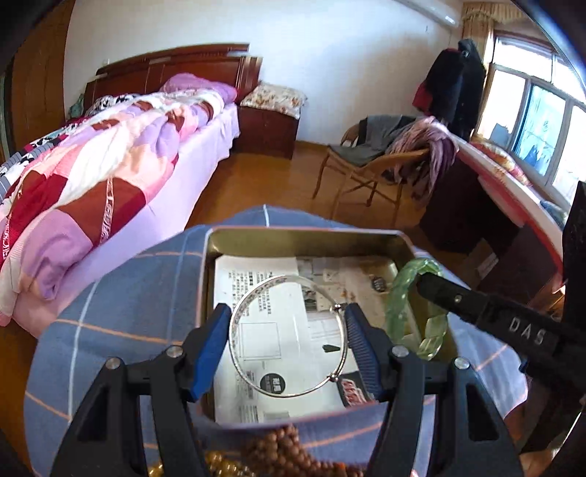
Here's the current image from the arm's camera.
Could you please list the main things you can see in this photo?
I can see a gripper holding a silver bangle, a green bangle, a newspaper-lined tray, some beads, a checked cloth, a bed, a chair with clothes on it, and a window.

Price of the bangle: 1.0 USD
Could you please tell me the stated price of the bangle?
The stated price of the bangle is 1.0 USD.

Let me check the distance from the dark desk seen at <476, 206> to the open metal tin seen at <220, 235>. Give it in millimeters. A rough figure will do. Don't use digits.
one thousand five hundred sixty-five millimetres

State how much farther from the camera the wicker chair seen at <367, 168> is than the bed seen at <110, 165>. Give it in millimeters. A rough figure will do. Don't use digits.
four hundred seventy-two millimetres

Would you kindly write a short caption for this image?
A robotic gripper lifts a silver bangle in a sunlit room.

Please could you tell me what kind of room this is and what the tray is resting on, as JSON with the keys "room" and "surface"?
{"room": "bedroom", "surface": "blue checked cloth"}

